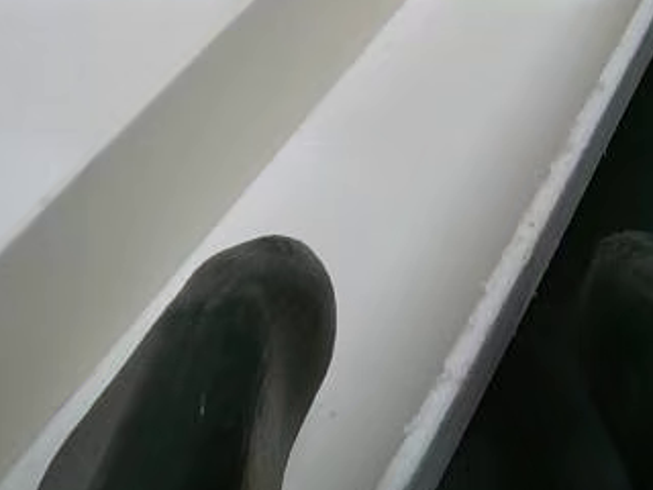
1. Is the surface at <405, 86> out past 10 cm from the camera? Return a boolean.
true
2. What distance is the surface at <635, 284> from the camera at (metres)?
0.08 m
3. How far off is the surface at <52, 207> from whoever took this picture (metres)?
0.12 m
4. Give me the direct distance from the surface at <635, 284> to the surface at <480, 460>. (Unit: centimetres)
4 cm
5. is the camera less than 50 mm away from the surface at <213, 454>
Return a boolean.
false
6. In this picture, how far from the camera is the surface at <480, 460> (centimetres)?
11 cm
